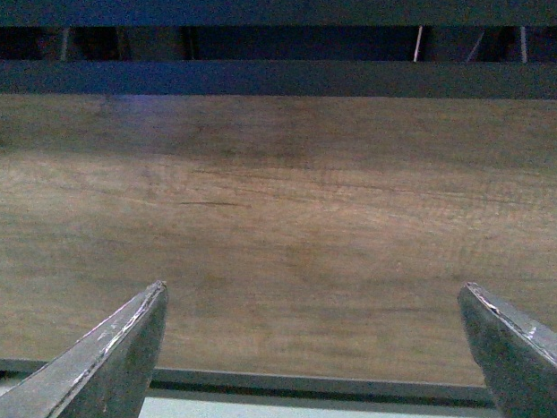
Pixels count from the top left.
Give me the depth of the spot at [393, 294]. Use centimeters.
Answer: 41.1 cm.
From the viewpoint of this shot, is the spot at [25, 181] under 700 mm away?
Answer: Yes.
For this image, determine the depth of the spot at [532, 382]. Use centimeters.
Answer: 7.4 cm.
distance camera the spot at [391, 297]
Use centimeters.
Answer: 41.4 cm.
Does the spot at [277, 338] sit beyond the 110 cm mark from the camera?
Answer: No.
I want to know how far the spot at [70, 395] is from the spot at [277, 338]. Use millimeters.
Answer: 434 mm.
